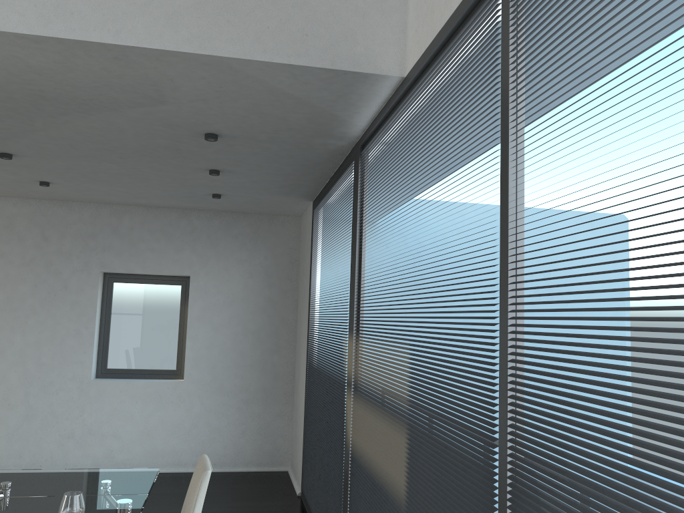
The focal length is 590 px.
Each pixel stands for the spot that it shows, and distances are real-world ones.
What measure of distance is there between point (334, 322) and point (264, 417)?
2458 millimetres

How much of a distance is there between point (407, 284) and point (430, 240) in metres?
0.34

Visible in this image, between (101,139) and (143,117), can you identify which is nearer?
(143,117)

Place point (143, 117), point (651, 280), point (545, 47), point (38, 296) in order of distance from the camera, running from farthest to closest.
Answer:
point (38, 296)
point (143, 117)
point (545, 47)
point (651, 280)

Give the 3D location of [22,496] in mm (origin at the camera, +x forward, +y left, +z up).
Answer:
(2704, 1459, -1096)

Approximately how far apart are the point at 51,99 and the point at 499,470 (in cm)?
289

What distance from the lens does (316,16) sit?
2.65m

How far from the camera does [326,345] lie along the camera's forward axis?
452 centimetres

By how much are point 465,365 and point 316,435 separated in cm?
303

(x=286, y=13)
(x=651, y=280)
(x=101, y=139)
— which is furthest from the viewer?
(x=101, y=139)

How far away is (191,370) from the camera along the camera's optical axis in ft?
20.1

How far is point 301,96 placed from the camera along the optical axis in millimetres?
2982

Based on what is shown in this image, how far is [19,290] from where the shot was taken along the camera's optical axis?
5901 mm

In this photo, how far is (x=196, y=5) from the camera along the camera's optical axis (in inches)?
101

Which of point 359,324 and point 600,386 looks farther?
point 359,324

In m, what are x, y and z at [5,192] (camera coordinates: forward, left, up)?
(5.73, 3.25, 0.62)

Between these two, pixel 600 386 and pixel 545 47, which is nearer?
pixel 600 386

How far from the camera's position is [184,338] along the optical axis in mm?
6346

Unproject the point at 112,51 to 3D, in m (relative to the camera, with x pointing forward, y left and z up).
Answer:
(2.54, 0.98, 0.88)

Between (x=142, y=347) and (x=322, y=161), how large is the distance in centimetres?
329

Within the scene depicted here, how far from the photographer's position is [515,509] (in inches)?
58.7

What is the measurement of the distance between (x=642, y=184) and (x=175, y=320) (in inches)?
229

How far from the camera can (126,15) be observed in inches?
98.1
